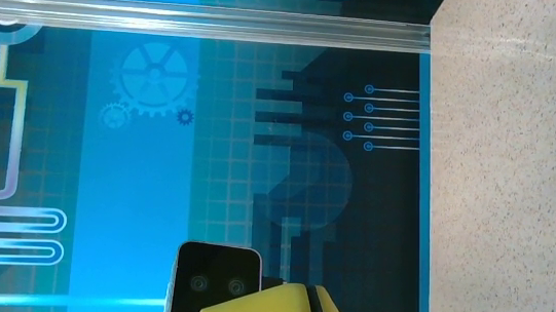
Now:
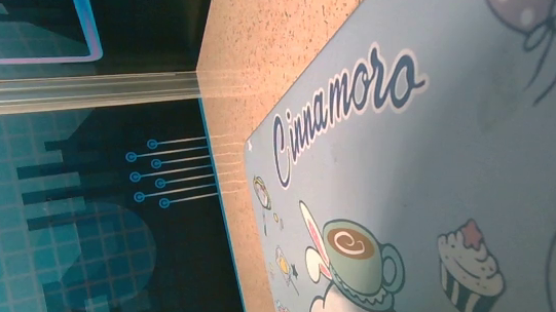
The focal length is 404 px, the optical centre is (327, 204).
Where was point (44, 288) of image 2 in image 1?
[254, 197]
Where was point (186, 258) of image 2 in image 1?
[377, 203]
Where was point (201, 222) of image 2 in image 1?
[398, 173]
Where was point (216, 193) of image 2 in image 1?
[418, 148]
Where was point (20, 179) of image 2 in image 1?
[257, 98]
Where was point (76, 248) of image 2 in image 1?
[286, 169]
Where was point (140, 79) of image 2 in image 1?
[374, 25]
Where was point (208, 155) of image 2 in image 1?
[417, 110]
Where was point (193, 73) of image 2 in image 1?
[425, 26]
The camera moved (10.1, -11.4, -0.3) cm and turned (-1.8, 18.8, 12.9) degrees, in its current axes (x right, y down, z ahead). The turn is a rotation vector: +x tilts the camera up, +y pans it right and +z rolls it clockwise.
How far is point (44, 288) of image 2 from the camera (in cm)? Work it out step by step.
Same point in image 1: (254, 197)
Lens distortion: small
Corrected for the turn = (254, 197) rotated by (1.8, -18.8, -12.9) degrees = (103, 217)
Parallax in y = 217 - 288 = -71 px
Pixels from centre = 217 - 204 = 13 px
Depth = (focal length × move down - pixels from centre × move ahead) / parallax = (404 × (-11.4) - 13 × (-0.3)) / (-71) = (-4605.6 - (-3.9)) / (-71) = -4601.7 / (-71) = 64.8 cm
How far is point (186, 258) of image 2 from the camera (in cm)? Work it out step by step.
Same point in image 1: (377, 203)
Lens distortion: small
Corrected for the turn = (377, 203) rotated by (1.8, -18.8, -12.9) degrees = (241, 194)
Parallax in y = 194 - 258 = -64 px
Pixels from centre = 194 - 204 = -10 px
Depth = (focal length × move down - pixels from centre × move ahead) / parallax = (404 × (-11.4) - (-10) × (-0.3)) / (-64) = (-4605.6 - 3) / (-64) = -4608.6 / (-64) = 72.0 cm
